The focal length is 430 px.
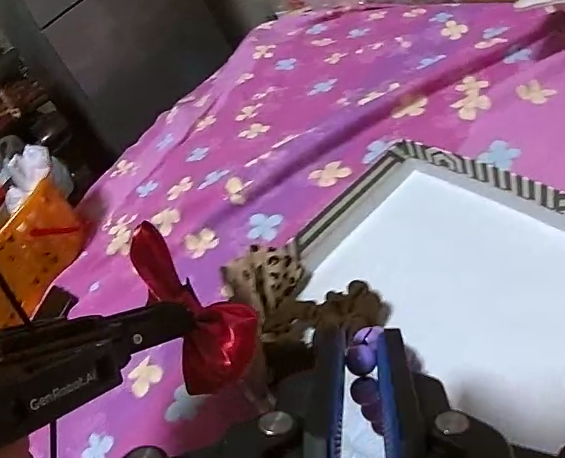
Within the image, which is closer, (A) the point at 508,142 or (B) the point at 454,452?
(B) the point at 454,452

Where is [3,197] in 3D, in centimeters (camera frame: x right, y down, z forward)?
(-41.1, -4.5, 52.1)

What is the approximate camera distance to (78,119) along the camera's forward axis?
1333 millimetres

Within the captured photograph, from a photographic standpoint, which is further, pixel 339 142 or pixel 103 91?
pixel 103 91

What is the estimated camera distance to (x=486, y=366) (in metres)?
0.221

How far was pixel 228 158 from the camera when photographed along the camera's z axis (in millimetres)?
551

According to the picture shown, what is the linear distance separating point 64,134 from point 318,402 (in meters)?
1.309

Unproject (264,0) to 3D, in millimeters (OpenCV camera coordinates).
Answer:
(-103, -933, 1566)

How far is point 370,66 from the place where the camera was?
553 millimetres

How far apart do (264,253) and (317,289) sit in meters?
0.049

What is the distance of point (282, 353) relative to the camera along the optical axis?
270 mm

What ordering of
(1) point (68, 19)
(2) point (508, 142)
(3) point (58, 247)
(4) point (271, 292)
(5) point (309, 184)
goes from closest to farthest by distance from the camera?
(4) point (271, 292) < (2) point (508, 142) < (5) point (309, 184) < (3) point (58, 247) < (1) point (68, 19)

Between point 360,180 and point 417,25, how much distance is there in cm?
41.0

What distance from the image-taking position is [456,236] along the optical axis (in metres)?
0.295

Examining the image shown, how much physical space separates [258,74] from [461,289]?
0.546 m

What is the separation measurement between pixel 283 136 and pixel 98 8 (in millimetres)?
994

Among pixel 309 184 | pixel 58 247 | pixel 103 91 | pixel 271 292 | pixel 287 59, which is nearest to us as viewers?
pixel 271 292

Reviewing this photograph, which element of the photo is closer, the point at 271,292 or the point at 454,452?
the point at 454,452

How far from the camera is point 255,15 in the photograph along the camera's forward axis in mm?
1658

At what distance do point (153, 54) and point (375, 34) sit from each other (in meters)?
0.923

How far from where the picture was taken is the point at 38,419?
124mm

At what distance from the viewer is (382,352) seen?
4.30 inches

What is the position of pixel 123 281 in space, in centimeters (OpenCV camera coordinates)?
(-18.5, 6.0, 46.7)
